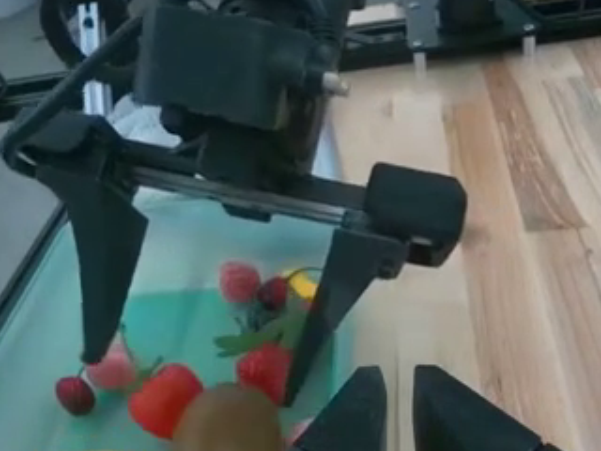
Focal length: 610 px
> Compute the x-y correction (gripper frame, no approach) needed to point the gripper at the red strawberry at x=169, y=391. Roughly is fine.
10 centimetres left, 11 centimetres down.
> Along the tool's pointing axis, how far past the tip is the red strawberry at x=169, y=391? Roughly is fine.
Around 18 centimetres.
